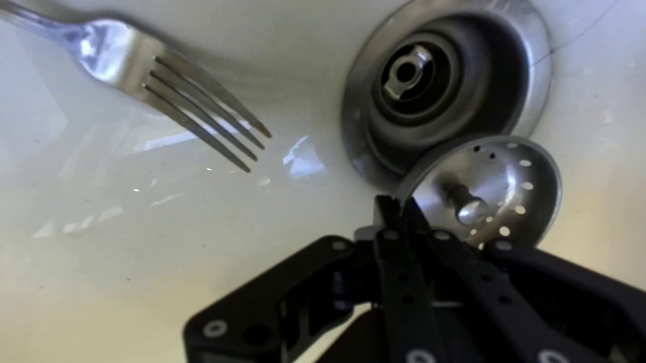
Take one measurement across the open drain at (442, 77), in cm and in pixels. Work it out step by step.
Physical size ≈ 10.6 cm
Edge pixels: (340, 120), (548, 35)
Apparent size = √((548 - 340)² + (120 - 35)²) = 225 px
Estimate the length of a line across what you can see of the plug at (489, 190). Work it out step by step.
Physical size ≈ 7.4 cm
Edge pixels: (396, 192), (560, 190)
Apparent size = √((560 - 396)² + (192 - 190)²) = 164 px
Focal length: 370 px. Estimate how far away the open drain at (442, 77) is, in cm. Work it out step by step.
Distance = focal length × physical size / apparent size = 370 × 10.6 / 225 = 17.4 cm
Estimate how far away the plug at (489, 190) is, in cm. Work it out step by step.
Distance = focal length × physical size / apparent size = 370 × 7.4 / 164 = 16.7 cm
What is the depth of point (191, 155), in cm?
17.0
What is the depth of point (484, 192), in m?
0.178
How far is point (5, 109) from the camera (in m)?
0.145
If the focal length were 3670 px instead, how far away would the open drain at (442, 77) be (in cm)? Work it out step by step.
Distance = focal length × physical size / apparent size = 3670 × 10.6 / 225 = 172.9 cm
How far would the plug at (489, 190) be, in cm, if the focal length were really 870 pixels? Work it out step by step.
Distance = focal length × physical size / apparent size = 870 × 7.4 / 164 = 39.3 cm
